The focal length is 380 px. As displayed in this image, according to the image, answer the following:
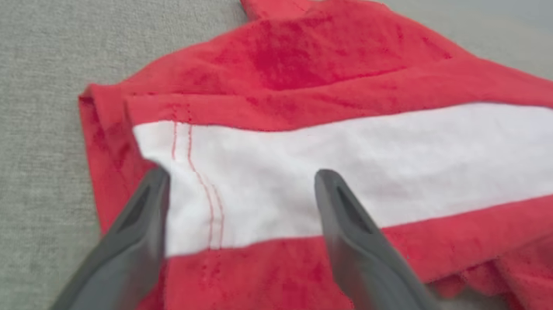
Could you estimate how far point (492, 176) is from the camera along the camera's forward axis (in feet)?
0.465

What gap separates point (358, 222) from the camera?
86mm

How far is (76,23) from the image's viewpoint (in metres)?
0.171

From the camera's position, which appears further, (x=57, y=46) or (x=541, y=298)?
(x=57, y=46)

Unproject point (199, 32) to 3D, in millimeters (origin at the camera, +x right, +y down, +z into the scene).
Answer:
(-40, -64, 196)

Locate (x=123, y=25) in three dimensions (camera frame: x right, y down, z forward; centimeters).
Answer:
(-7.4, -6.3, 18.0)

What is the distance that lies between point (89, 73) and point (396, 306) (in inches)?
5.60

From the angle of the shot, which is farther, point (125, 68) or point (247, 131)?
point (125, 68)

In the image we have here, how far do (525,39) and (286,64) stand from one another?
0.341 meters

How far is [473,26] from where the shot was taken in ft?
1.142

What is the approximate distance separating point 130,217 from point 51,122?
72 millimetres

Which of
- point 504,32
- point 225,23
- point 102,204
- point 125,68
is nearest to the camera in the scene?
point 102,204

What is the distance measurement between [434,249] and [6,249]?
0.128m

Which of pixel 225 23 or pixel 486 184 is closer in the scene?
pixel 486 184

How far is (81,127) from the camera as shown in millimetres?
134

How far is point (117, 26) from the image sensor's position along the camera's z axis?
0.178 m

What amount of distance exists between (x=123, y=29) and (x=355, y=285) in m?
0.159

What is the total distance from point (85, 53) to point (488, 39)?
0.325 meters

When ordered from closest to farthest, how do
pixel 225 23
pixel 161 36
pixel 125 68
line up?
pixel 125 68 < pixel 161 36 < pixel 225 23

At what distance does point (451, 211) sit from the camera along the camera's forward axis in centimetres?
13.2

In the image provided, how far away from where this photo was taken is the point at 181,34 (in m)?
0.189

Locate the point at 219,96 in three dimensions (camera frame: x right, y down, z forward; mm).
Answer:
(-20, -20, 129)

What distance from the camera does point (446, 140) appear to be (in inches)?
5.69
